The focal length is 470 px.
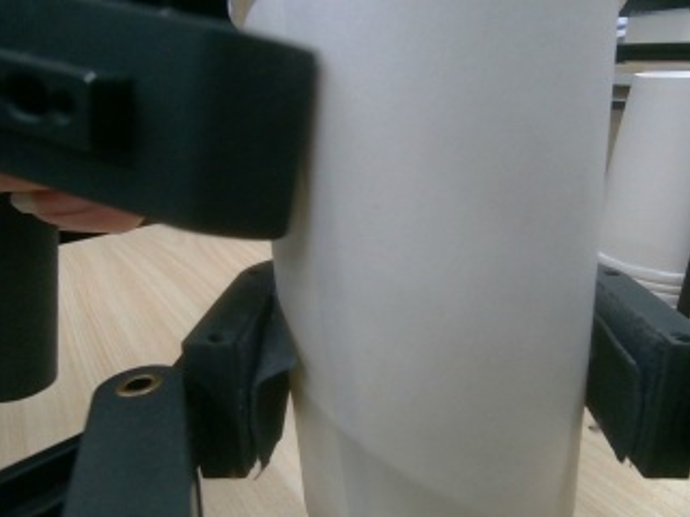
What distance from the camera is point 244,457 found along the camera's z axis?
66 millimetres

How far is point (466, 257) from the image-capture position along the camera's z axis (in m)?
0.053

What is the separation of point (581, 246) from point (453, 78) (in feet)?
0.096

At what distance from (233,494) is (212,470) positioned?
0.137 m

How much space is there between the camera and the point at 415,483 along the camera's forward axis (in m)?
0.062

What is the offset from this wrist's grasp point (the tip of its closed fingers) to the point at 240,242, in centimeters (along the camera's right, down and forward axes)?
(-11.2, -2.1, 32.3)

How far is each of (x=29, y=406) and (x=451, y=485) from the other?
0.262m

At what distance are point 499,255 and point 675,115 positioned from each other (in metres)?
0.196

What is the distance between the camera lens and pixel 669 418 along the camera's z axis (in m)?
0.060

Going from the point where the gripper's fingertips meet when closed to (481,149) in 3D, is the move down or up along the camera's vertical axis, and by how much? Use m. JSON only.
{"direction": "up", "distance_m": 0.018}

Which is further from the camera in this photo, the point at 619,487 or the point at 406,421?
the point at 619,487

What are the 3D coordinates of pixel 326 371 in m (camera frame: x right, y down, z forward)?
(-0.002, 0.015, 0.063)

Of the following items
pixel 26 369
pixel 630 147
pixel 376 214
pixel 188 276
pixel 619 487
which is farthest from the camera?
pixel 188 276

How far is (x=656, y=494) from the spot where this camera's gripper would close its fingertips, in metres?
0.141

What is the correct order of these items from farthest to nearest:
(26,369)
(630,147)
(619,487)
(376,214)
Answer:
1. (630,147)
2. (619,487)
3. (26,369)
4. (376,214)

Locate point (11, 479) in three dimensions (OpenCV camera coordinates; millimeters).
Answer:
(-40, 27, 60)

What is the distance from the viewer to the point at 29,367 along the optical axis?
14.3cm

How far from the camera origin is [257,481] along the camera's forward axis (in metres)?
0.194

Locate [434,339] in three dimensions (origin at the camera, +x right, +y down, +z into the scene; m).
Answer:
(0.011, 0.010, 0.055)

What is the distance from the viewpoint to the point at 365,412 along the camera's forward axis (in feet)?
0.199

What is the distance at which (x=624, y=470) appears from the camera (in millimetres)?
178

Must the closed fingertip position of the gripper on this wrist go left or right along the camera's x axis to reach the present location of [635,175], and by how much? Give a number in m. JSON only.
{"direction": "right", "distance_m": 0.118}

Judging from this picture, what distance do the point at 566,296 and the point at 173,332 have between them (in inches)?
11.07

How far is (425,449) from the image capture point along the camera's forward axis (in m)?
0.060

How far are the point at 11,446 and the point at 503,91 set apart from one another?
0.871ft

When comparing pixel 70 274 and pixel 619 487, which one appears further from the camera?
pixel 70 274

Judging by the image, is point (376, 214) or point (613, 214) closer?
point (376, 214)
